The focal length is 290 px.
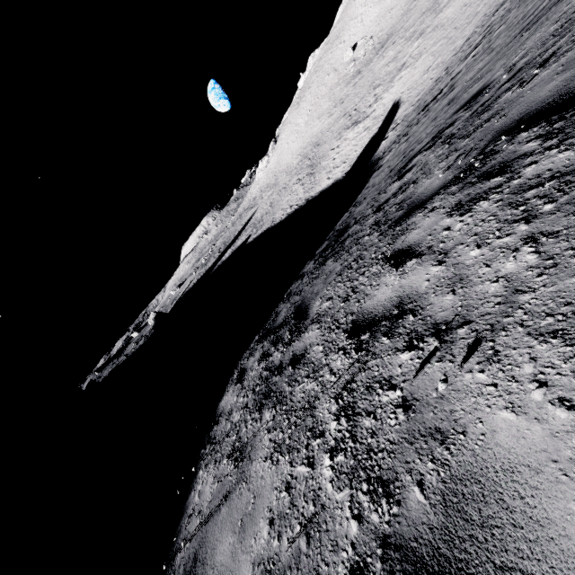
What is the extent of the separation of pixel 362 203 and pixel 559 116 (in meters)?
7.37

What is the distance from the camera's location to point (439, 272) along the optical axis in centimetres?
265

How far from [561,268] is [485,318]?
0.49m

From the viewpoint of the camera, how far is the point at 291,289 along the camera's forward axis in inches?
346

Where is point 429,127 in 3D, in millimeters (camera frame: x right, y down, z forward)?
(4500, -5068, 9086)

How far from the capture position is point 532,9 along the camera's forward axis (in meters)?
7.80

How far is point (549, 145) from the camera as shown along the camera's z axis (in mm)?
2561

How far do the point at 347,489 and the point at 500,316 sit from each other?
59.9 inches

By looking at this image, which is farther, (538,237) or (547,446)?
(538,237)

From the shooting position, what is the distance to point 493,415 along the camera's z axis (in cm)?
148

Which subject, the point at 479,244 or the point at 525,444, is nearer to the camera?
the point at 525,444

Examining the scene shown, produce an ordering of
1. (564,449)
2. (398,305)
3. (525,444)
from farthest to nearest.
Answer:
1. (398,305)
2. (525,444)
3. (564,449)

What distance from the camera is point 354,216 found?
8875 millimetres

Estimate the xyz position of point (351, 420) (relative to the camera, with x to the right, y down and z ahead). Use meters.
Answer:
(0.53, 1.09, 2.36)

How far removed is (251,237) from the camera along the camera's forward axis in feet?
181

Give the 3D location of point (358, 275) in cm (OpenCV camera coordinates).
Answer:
(105, -18, 425)

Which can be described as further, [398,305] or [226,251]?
[226,251]

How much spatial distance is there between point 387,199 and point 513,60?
3.19 m

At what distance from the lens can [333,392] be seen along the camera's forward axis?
2.84 metres

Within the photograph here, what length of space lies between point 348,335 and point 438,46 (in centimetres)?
3251

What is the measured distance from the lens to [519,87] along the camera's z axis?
408 centimetres

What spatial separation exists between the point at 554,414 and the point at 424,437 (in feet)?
2.19

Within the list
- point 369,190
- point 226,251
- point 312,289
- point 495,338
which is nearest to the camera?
point 495,338
